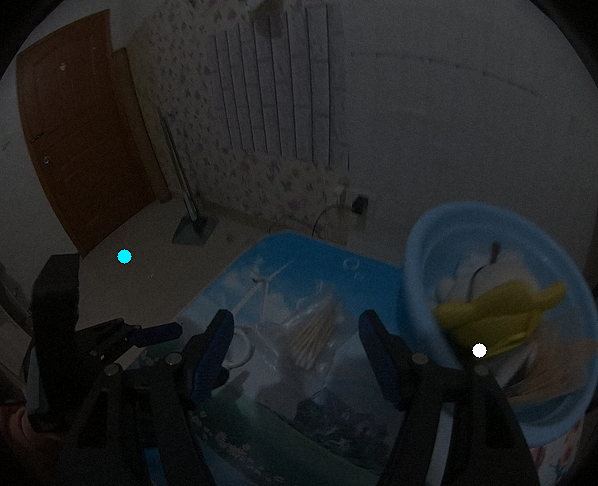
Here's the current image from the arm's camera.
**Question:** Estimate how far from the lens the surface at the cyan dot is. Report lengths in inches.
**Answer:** 49.7 inches.

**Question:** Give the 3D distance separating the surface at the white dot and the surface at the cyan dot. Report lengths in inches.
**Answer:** 69.0 inches.

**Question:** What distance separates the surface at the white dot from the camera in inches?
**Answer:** 4.2 inches.

